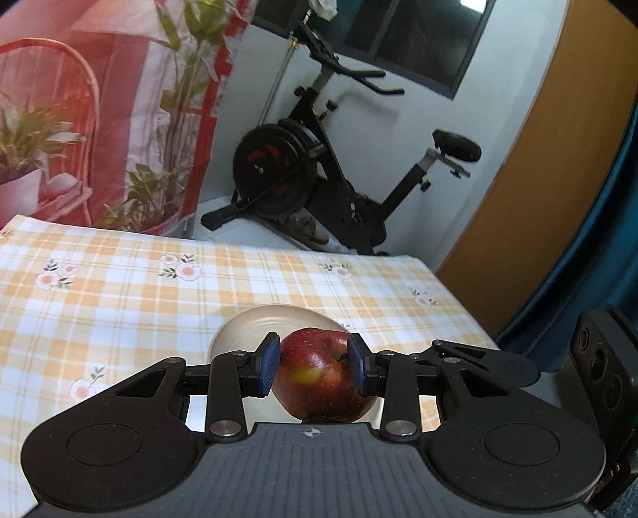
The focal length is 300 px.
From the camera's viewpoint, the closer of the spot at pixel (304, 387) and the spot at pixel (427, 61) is the spot at pixel (304, 387).
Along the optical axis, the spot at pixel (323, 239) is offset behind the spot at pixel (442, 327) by 41.9 inches.
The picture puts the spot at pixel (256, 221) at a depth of 62.0 inches.
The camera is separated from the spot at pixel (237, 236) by 56.5 inches.
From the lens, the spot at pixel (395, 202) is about 46.6 inches away.
